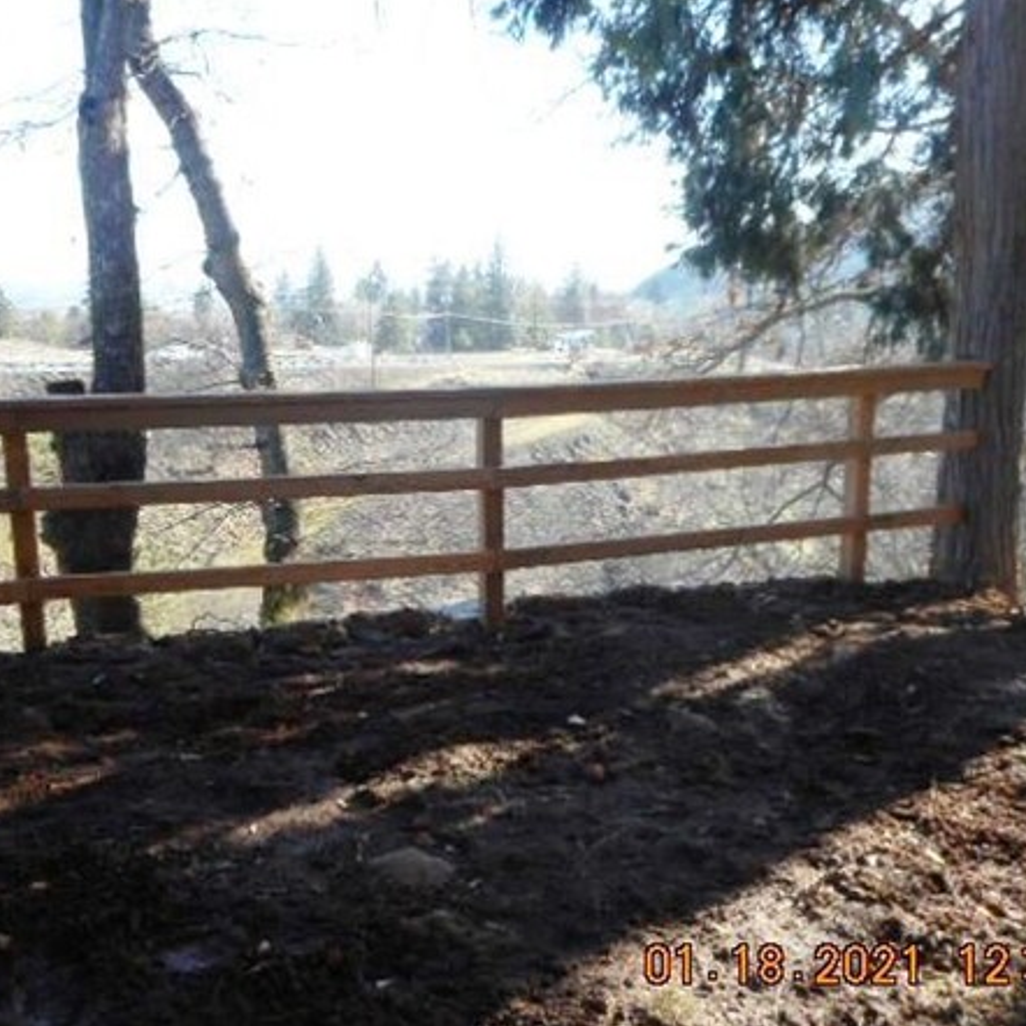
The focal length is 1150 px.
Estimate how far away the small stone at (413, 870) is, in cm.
307.6
